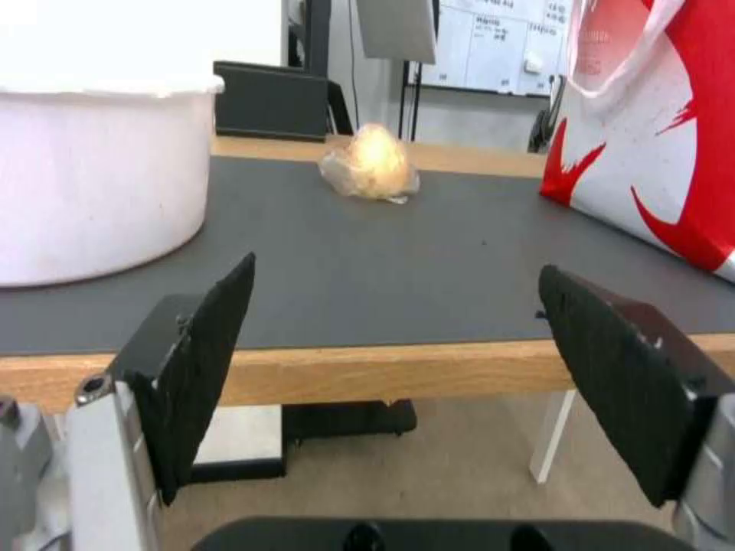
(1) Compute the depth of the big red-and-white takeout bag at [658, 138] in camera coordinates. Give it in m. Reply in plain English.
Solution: From the viewpoint of this photo, the big red-and-white takeout bag at [658, 138] is 0.355 m away.
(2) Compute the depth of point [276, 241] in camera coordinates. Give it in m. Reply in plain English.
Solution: From the viewpoint of this photo, point [276, 241] is 0.322 m away.
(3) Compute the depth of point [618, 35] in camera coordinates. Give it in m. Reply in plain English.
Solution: From the viewpoint of this photo, point [618, 35] is 0.376 m away.
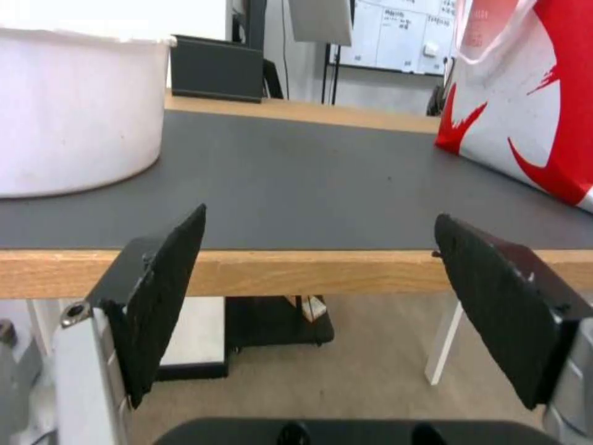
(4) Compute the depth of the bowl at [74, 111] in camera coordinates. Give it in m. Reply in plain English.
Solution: From the viewpoint of this photo, the bowl at [74, 111] is 0.213 m away.
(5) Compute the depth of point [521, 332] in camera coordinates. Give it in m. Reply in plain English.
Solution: From the viewpoint of this photo, point [521, 332] is 0.083 m away.
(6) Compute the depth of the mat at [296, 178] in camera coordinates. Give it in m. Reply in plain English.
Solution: From the viewpoint of this photo, the mat at [296, 178] is 0.334 m away.
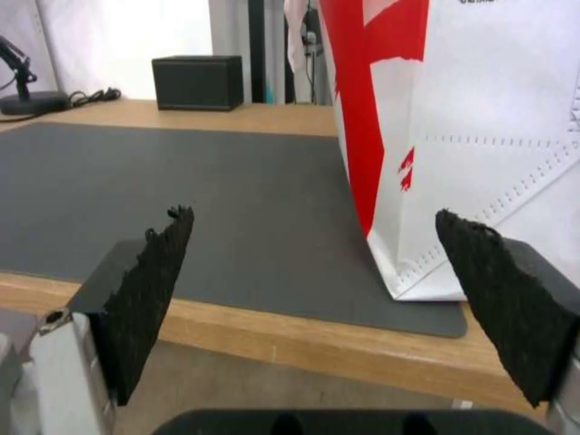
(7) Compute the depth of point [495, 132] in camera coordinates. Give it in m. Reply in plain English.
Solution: From the viewpoint of this photo, point [495, 132] is 0.189 m away.
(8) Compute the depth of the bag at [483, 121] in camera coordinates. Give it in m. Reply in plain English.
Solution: From the viewpoint of this photo, the bag at [483, 121] is 0.189 m away.
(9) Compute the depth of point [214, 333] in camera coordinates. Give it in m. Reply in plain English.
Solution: From the viewpoint of this photo, point [214, 333] is 0.224 m away.
